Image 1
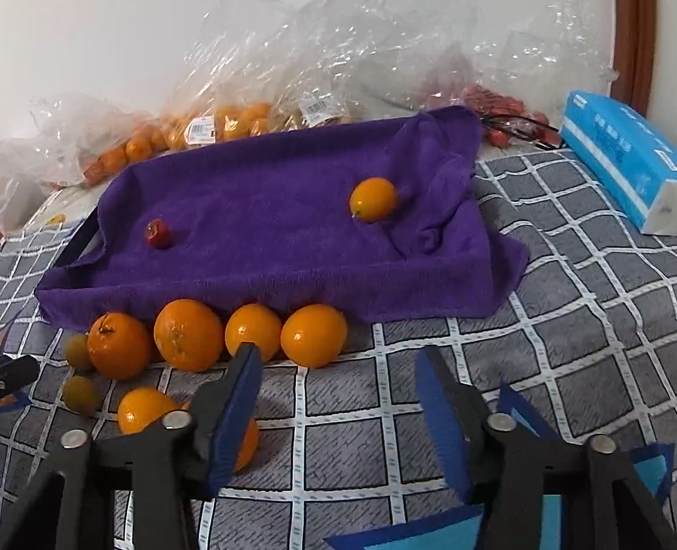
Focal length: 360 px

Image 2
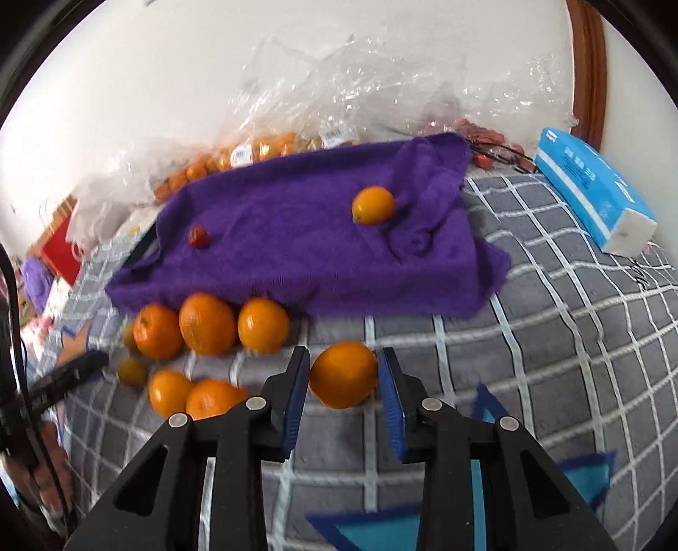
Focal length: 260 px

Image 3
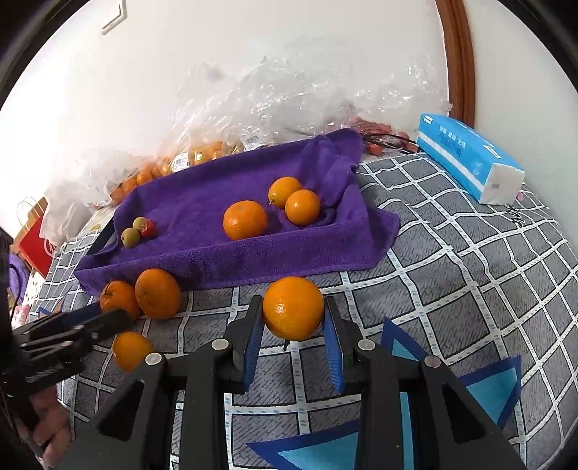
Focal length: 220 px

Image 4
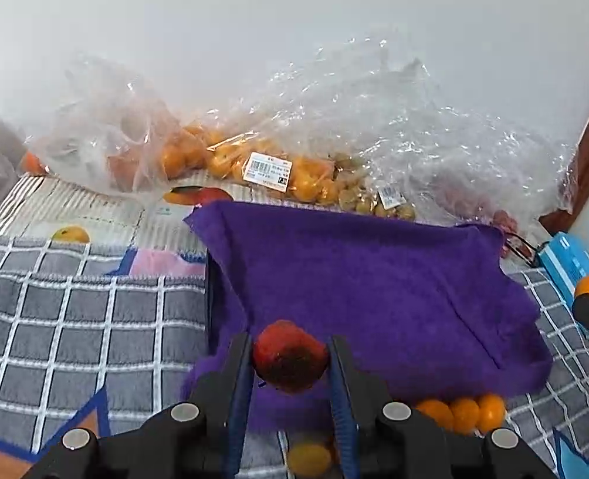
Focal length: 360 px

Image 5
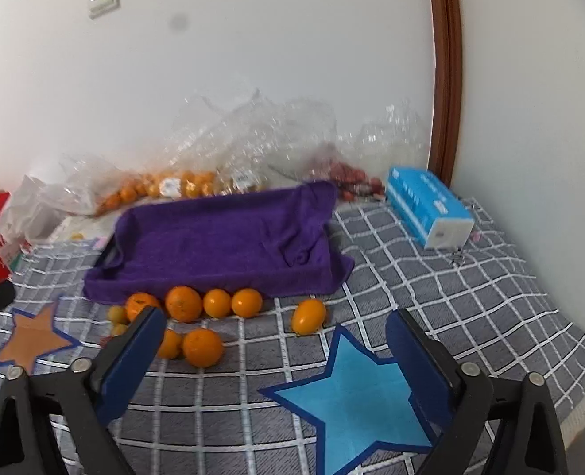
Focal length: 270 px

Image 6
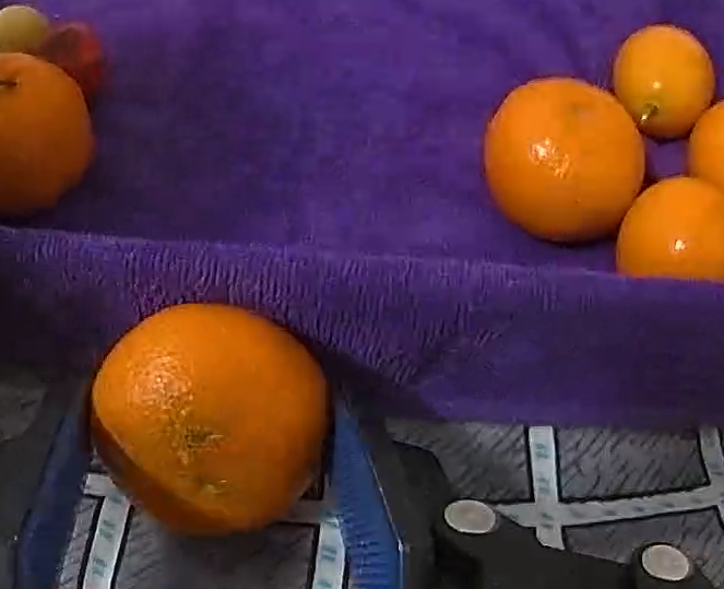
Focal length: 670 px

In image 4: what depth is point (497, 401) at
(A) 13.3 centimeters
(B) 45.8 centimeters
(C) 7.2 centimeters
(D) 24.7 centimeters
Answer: (D) 24.7 centimeters
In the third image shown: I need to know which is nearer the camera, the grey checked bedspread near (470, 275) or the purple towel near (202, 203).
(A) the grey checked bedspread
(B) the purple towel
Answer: (A) the grey checked bedspread
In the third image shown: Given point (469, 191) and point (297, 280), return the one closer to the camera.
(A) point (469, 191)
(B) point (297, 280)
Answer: (B) point (297, 280)
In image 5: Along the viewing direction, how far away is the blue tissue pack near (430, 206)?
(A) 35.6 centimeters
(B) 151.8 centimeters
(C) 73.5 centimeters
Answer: (A) 35.6 centimeters
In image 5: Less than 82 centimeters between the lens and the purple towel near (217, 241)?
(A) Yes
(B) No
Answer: (A) Yes
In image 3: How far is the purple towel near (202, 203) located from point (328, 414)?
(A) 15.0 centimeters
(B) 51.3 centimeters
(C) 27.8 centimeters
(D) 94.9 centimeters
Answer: (C) 27.8 centimeters
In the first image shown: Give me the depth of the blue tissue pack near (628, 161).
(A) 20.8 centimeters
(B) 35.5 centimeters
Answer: (A) 20.8 centimeters
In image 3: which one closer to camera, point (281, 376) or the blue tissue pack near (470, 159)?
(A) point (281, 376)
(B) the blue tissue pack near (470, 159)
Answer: (A) point (281, 376)
